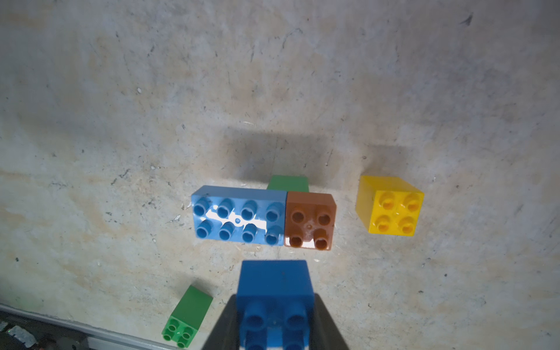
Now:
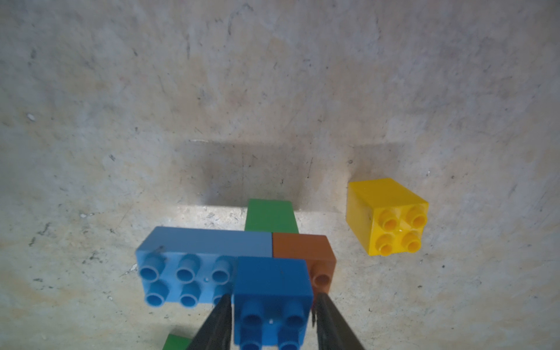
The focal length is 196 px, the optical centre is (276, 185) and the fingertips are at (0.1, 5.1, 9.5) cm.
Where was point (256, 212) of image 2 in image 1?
[278, 180]
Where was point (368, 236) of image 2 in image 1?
[369, 216]
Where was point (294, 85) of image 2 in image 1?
[325, 89]
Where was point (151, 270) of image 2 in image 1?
[201, 208]
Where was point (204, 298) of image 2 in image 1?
[235, 235]
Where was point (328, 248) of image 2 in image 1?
[331, 200]
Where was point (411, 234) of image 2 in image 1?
[407, 219]
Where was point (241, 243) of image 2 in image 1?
[263, 195]
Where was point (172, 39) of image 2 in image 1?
[243, 47]
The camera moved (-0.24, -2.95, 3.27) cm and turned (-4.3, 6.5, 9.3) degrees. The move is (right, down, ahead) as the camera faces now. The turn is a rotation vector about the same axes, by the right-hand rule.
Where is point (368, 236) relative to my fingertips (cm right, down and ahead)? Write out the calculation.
In image 1: (369, 216)
Lens distortion: small
Without the rotation = (369, 216) rotated by (4.3, -6.5, -9.3) degrees = (345, 187)
Shift in y = 187 - 236 = -49 px
Pixels from centre = 187 - 185 = 2 px
Depth = (focal length · move down - pixels from centre · move ahead) / shift = (196 · (-2.95) - 2 · 3.27) / (-49) = (-578.2 - 6.54) / (-49) = -584.74 / (-49) = 11.9 cm
Right of the camera ≈ 5.6 cm
Down from the camera ≈ 2.9 cm
From the fingertips = (right, down, depth) - fingertips = (5.6, 2.9, 11.9) - (0.1, 5.1, 9.5) = (5.5, -2.2, 2.4) cm
Would closing now pinch that exact spot? no
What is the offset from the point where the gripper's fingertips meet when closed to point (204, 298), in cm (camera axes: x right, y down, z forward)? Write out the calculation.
In image 1: (235, 235)
Lens distortion: small
Without the rotation = (235, 235) rotated by (4.3, -6.5, -9.3) degrees = (220, 229)
Shift in y = 229 - 298 = -69 px
Pixels from centre = 229 - 185 = 44 px
Depth = (focal length · move down - pixels from centre · move ahead) / shift = (196 · (-2.95) - 44 · 3.27) / (-69) = (-578.2 - 143.88) / (-69) = -722.08 / (-69) = 10.5 cm
Right of the camera ≈ -3.9 cm
Down from the camera ≈ 5.6 cm
From the fingertips = (right, down, depth) - fingertips = (-3.9, 5.6, 10.5) - (0.1, 5.1, 9.5) = (-4.0, 0.5, 1.0) cm
Would closing now pinch that exact spot? maybe
